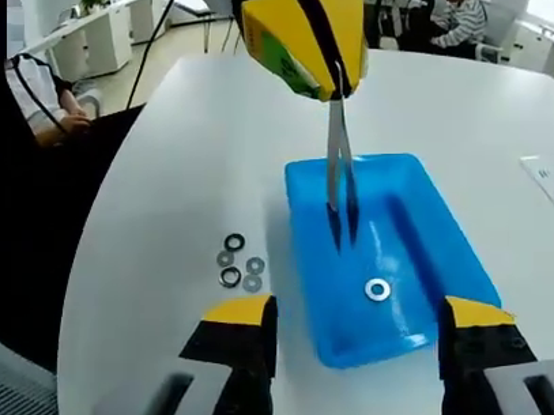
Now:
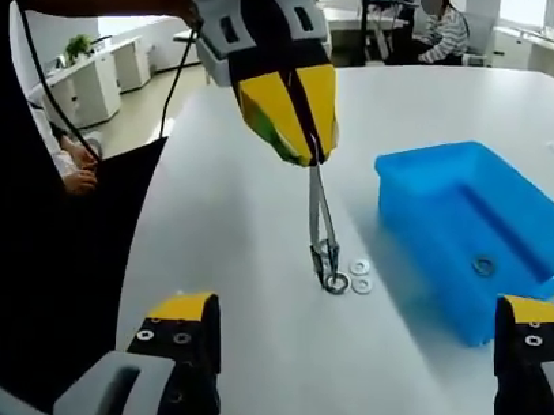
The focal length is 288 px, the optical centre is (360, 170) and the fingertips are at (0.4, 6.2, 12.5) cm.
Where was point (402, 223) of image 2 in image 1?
[297, 233]
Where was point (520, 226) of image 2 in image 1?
[435, 255]
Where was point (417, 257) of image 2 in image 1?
[305, 269]
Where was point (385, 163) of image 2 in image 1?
[296, 171]
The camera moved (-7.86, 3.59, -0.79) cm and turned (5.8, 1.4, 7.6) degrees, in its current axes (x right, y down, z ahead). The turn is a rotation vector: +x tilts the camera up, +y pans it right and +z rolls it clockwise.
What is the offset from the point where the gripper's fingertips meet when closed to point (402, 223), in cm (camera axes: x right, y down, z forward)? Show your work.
Match in image 1: (297, 233)
Lens distortion: small
Corrected for the turn = (297, 233) rotated by (-5.8, -1.4, -7.6) degrees = (299, 273)
Disparity in x = 299 - 402 = -103 px
Pixels from centre = 299 - 360 = -61 px
Depth = (focal length * move right - pixels from centre * move ahead) / disparity = (288 * (-7.86) - (-61) * (-0.79)) / (-103) = (-2263.68 - 48.19) / (-103) = -2311.87 / (-103) = 22.4 cm
Right of the camera = (x - centre x) * depth / focal length = (402 - 360) * 22.4 / 288 = 3.3 cm
Down from the camera = (y - centre y) * depth / focal length = (223 - 170) * 22.4 / 288 = 4.1 cm
From the fingertips = (right, down, depth) - fingertips = (3.3, 4.1, 22.4) - (0.4, 6.2, 12.5) = (2.9, -2.1, 9.9) cm
If I closed now, would that point be between the fingertips? no
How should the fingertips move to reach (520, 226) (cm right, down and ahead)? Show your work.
Match in image 1: (435, 255)
Lens distortion: too large to triangulate
Depth by eye ≈ 23.2 cm
Right of the camera ≈ 14.7 cm
Down from the camera ≈ 5.1 cm
From the fingertips = (right, down, depth) - fingertips = (14.7, 5.1, 23.2) - (0.4, 6.2, 12.5) = (14.3, -1.1, 10.7) cm
If I closed now, would that point be between the fingertips? no
